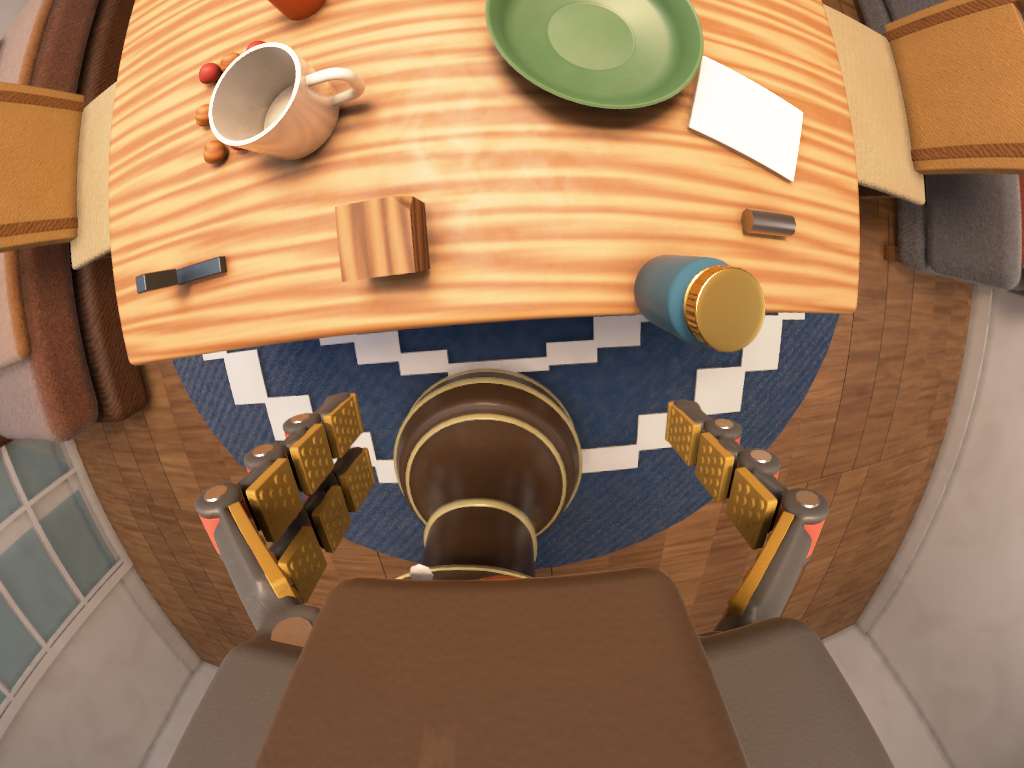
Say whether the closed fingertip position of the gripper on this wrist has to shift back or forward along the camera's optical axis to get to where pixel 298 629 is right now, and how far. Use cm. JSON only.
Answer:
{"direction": "back", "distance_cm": 12.0}

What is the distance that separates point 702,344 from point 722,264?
6.1 cm

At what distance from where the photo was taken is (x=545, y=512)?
1010 millimetres

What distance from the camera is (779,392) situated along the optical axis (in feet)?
3.845

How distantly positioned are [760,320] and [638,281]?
0.122m

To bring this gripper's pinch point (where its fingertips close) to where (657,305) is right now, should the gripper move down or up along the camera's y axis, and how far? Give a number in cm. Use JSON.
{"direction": "up", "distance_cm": 8.0}

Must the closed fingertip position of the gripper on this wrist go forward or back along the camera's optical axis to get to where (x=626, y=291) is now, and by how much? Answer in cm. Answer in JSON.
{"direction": "forward", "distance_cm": 18.0}

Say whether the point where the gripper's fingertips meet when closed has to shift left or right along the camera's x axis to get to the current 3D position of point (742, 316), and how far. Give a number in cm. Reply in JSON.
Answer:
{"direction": "right", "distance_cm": 15.3}

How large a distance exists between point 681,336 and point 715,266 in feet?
0.193

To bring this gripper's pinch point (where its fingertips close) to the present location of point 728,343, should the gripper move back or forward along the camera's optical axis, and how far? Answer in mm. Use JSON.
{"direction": "forward", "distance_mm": 72}

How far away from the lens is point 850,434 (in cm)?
124.5

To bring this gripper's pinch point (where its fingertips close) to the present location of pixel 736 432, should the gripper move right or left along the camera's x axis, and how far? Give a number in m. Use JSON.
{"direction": "right", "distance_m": 0.080}

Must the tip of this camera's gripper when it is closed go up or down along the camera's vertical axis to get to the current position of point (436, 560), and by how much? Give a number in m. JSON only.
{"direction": "down", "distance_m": 0.282}

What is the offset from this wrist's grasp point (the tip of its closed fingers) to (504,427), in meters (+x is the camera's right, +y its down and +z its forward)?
(-0.020, 0.085, 0.789)

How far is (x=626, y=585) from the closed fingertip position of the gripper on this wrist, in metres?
0.139

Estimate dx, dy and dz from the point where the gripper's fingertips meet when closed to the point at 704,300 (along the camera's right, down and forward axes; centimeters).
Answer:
(12.1, -7.3, 6.3)

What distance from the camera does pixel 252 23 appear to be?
9.39 inches

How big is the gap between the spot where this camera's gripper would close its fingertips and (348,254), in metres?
0.205

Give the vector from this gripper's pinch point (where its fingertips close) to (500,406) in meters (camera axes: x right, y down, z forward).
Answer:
(-0.029, 0.035, 0.800)

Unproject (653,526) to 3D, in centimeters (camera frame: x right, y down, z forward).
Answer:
(51.9, 52.2, 133.6)
